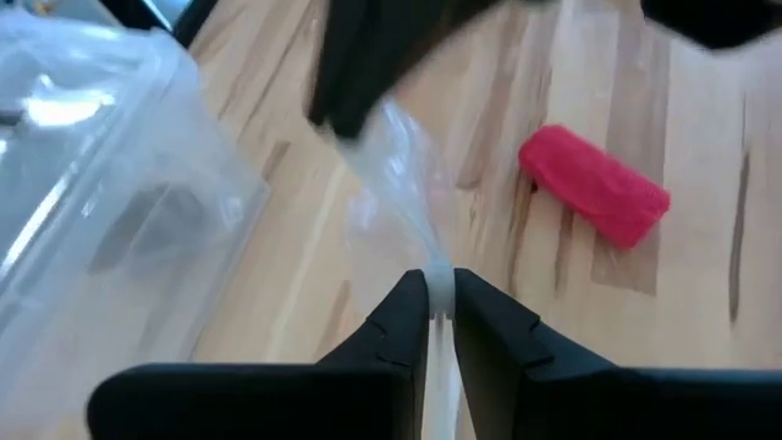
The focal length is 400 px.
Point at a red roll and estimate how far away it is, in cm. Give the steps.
Position in the image: (620, 201)
Opposite edges: (534, 135), (651, 226)
Size in the image = √((651 − 534)² + (226 − 135)²) = 148 px
Actual size ≈ 10.6 cm
Depth = focal length × actual size / size in the image = 400 × 10.6 / 148 = 28.6 cm
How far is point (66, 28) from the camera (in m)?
0.262
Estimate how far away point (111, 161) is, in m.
0.216
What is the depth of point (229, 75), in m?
0.460
